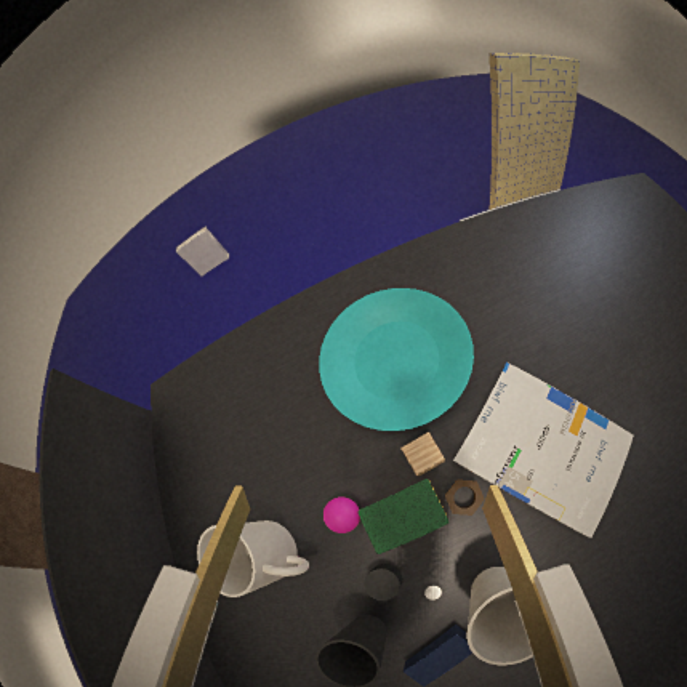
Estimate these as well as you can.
Prompt: what is distance of the ball at (341, 514) to the camera
Measure in cm. No need to be exact.
Response: 28 centimeters

Prompt: Distance of the cup at (495, 620) relative to point (285, 444)? Measure in cm. No need to be exact.
Response: 34 centimeters

Prompt: Estimate depth: the nut at (473, 506). Measure in cm. No need to be exact.
Response: 26 centimeters

Prompt: For this image, is the sponge at (402, 516) less than 14 centimeters away from the camera?
Response: nope

Prompt: Can you tell how far the cup at (495, 620) is from the camera? Measure in cm. No need to be exact.
Response: 18 centimeters

Prompt: what depth is the cap at (383, 582) at
Measure in cm. No need to be exact.
Response: 25 centimeters

Prompt: How far into the scene is the block at (423, 453), counting from the camera? Measure in cm. No need to be exact.
Response: 29 centimeters

